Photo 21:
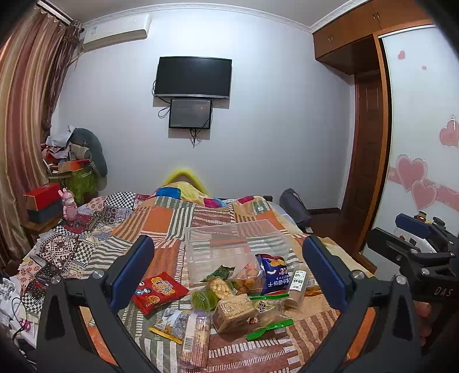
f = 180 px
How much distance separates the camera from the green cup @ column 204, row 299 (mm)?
281
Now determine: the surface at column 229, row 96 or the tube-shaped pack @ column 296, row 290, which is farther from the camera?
surface at column 229, row 96
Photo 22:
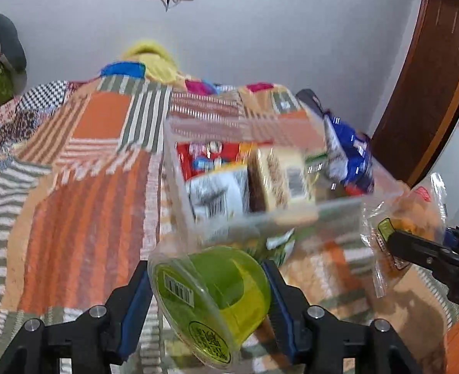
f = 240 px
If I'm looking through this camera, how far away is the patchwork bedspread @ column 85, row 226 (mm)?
214
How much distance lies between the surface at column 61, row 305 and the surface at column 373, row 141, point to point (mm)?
2561
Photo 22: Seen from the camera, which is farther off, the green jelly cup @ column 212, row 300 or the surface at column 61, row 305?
surface at column 61, row 305
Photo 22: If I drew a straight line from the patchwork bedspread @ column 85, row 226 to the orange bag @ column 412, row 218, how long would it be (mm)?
299
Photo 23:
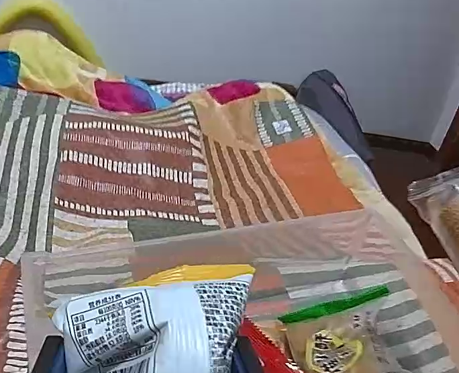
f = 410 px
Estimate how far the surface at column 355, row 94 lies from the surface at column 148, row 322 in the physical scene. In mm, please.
1978
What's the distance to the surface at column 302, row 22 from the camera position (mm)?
1601
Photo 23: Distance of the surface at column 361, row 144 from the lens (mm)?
1630
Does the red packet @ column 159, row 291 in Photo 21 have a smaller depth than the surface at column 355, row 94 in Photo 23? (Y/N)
Y.
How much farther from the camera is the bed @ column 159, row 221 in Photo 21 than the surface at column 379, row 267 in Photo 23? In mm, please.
386
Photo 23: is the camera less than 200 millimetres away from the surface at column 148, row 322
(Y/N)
Y.
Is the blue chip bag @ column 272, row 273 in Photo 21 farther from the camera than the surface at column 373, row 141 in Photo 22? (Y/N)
N.
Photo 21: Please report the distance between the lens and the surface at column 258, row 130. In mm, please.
1764
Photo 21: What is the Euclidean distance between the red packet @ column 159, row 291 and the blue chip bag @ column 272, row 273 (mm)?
246
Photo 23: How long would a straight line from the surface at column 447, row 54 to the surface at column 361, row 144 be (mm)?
899
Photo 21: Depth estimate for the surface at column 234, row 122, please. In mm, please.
1702
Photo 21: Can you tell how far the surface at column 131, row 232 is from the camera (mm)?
642
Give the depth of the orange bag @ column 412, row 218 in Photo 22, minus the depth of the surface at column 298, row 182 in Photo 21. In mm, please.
-1883
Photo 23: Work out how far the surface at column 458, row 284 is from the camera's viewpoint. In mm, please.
361
